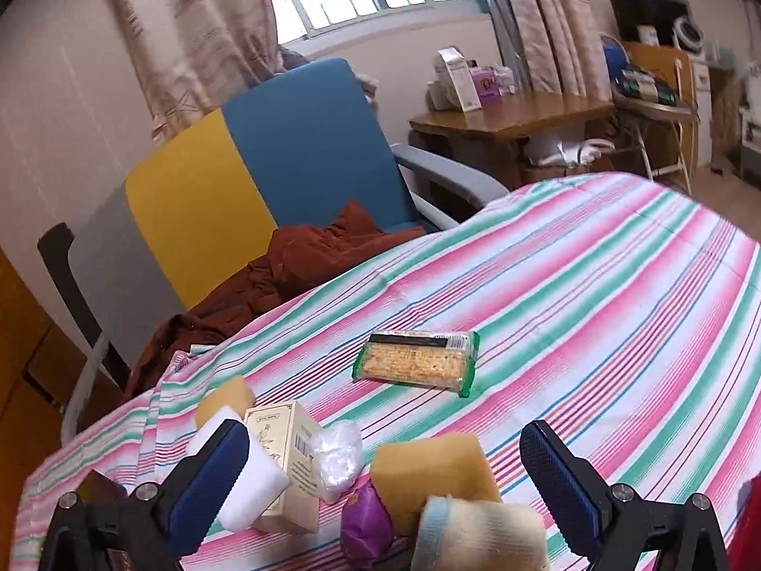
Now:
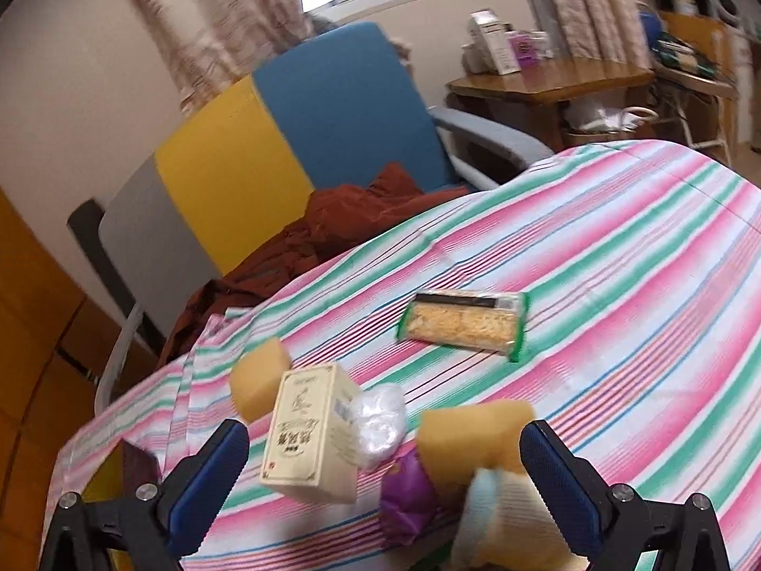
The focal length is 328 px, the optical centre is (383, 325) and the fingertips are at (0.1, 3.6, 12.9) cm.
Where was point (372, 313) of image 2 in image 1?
[330, 353]
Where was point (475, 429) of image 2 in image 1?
[427, 461]
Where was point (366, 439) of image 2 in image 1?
[326, 472]
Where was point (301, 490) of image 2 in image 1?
[266, 520]
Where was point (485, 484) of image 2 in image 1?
[438, 510]
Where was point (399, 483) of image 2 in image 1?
[357, 512]
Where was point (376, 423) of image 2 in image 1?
[335, 457]
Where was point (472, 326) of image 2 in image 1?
[423, 364]
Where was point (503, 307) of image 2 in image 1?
[453, 346]
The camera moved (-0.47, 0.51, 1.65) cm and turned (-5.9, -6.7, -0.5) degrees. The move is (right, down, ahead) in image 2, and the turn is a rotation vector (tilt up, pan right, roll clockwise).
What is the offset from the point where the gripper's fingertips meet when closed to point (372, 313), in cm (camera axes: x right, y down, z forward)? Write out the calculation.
Match in image 1: (330, 353)
Lens distortion: small
Without the rotation = (330, 353) rotated by (5.9, 6.7, 0.5) degrees = (369, 319)
Shift in y = 319 − 313 = 6 px, too small to triangulate
Depth ≈ 32.9 cm
Right of the camera = (x − centre x) × depth ÷ focal length = (372 − 383) × 32.9 ÷ 328 = -1.1 cm
Down from the camera = (y − centre y) × depth ÷ focal length = (313 − 325) × 32.9 ÷ 328 = -1.2 cm
From the fingertips = (right, down, depth) − fingertips = (-1.1, -1.2, 32.9) − (0.1, 3.6, 12.9) = (-1.2, -4.8, 20.0) cm
If I closed now, would that point be between the fingertips? no
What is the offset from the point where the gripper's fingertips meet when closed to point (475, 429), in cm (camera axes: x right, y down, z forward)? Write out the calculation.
Match in image 1: (427, 461)
Lens distortion: too large to triangulate
Depth ≈ 15.6 cm
Right of the camera ≈ 4.7 cm
Down from the camera ≈ 5.3 cm
From the fingertips = (right, down, depth) − fingertips = (4.7, 5.3, 15.6) − (0.1, 3.6, 12.9) = (4.6, 1.7, 2.7) cm
If I closed now, would that point be between the fingertips? no
